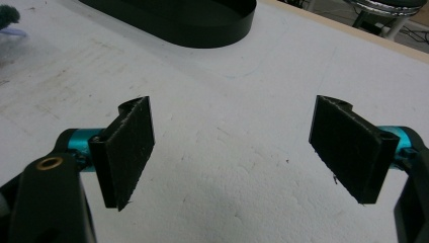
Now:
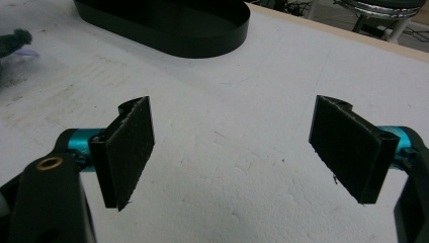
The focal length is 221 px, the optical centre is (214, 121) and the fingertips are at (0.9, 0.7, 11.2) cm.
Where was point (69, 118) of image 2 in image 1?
[61, 106]
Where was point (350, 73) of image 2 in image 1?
[356, 72]
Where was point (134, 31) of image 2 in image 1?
[132, 15]
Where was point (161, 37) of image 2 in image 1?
[162, 24]
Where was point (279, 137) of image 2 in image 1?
[284, 136]
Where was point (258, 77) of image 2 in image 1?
[262, 71]
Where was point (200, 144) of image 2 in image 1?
[202, 140]
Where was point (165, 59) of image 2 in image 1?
[165, 47]
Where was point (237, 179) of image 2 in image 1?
[240, 179]
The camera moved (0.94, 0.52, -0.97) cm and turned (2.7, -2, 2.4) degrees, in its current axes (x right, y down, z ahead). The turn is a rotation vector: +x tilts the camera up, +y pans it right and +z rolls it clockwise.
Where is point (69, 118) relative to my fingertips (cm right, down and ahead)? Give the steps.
Same point in image 1: (61, 106)
Lens distortion: small
With the camera's turn undone = (61, 106) rotated by (-2.7, 2, -2.4) degrees = (72, 123)
Shift in y = 123 − 118 = 5 px, too small to triangulate
Depth by eye ≈ 20.8 cm
Right of the camera ≈ -13.8 cm
Down from the camera ≈ -0.3 cm
Offset = (right, down, depth) − fingertips = (-13.8, -0.3, 20.8) − (0.9, 0.7, 11.2) = (-14.7, -1.0, 9.6) cm
Would the fingertips close on that exact spot? no
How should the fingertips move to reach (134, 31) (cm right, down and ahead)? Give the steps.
Same point in image 1: (132, 15)
Lens distortion: small
With the camera's turn undone = (132, 15) rotated by (-2.7, 2, -2.4) degrees = (138, 32)
Shift in x = 138 − 134 = 4 px, too small to triangulate
Depth by eye ≈ 29.2 cm
Right of the camera = (x − centre x) × depth ÷ focal length = (134 − 214) × 29.2 ÷ 221 = -10.6 cm
Down from the camera = (y − centre y) × depth ÷ focal length = (31 − 121) × 29.2 ÷ 221 = -11.9 cm
Offset = (right, down, depth) − fingertips = (-10.6, -11.9, 29.2) − (0.9, 0.7, 11.2) = (-11.5, -12.6, 18.0) cm
Would the fingertips close on that exact spot? no
